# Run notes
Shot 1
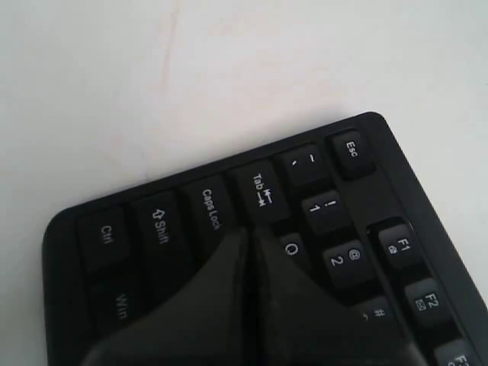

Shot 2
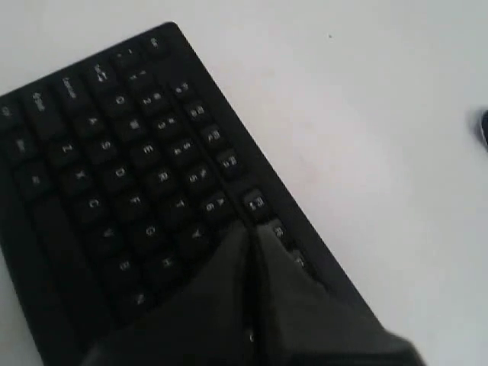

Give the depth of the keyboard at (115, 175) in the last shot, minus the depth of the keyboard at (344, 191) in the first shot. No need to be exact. 6 cm
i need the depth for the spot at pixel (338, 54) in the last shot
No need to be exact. Approximately 27 cm
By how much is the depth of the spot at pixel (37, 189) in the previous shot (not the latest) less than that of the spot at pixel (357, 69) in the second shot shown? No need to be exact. 11 cm
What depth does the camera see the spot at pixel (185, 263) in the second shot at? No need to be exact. Approximately 19 cm
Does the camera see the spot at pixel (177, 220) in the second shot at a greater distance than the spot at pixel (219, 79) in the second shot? No
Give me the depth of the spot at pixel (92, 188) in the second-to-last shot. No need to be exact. Approximately 16 cm
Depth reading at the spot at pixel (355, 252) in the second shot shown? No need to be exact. Approximately 21 cm
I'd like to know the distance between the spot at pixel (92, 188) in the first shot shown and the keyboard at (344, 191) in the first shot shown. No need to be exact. Approximately 10 cm
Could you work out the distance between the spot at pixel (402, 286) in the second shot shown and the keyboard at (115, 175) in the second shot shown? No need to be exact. Approximately 17 cm
